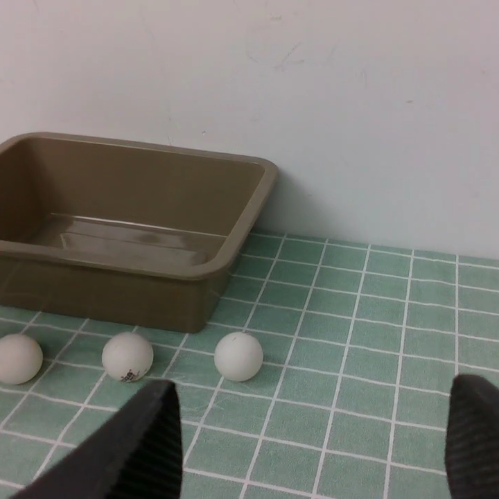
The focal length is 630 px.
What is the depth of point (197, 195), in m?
0.692
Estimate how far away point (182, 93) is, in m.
0.651
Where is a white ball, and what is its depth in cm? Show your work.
Position in the image: (239, 348)
Opposite edges: (221, 374), (256, 339)
Apparent size = √((256 - 221)² + (374 - 339)²) = 49 px
Actual size ≈ 4.0 cm
Depth = focal length × actual size / apparent size = 630 × 4.0 / 49 = 51.4 cm
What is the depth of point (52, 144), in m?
0.697
